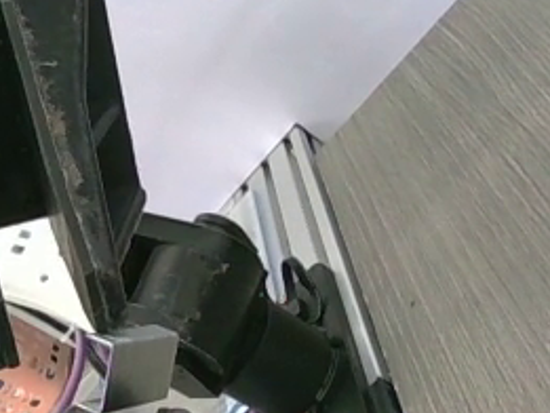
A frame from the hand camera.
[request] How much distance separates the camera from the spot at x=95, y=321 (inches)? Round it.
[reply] The depth is 6 inches.
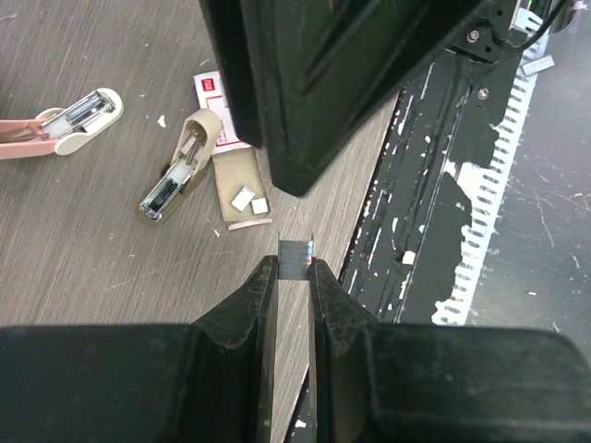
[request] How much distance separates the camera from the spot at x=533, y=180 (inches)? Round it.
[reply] The depth is 14 inches.
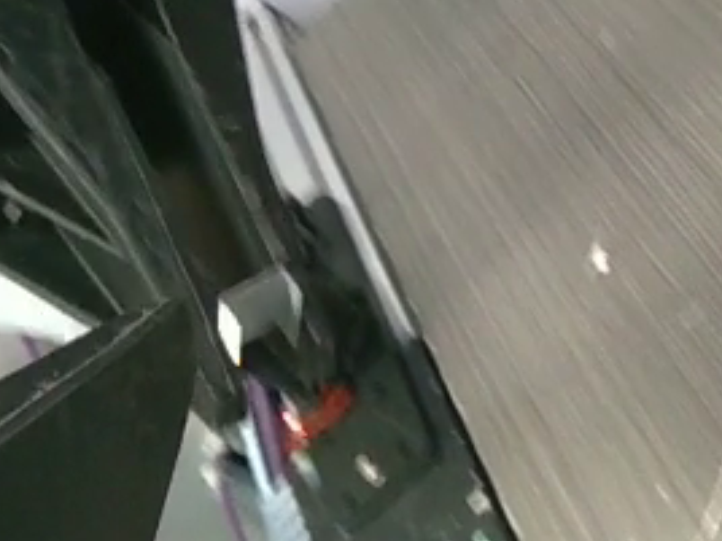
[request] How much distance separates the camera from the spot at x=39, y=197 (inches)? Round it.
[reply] The depth is 8 inches.
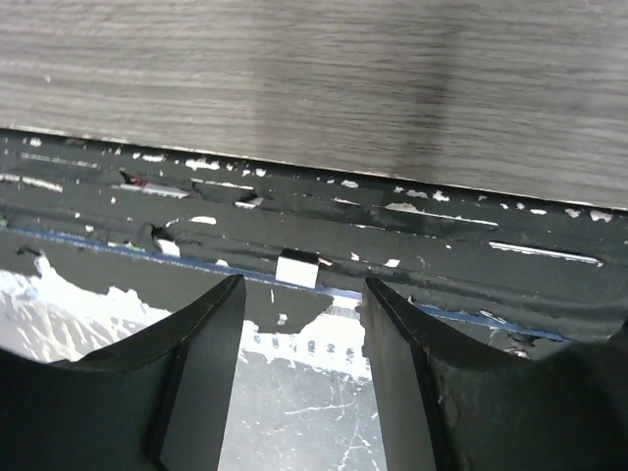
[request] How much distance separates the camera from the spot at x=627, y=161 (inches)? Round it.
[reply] The depth is 5 inches.
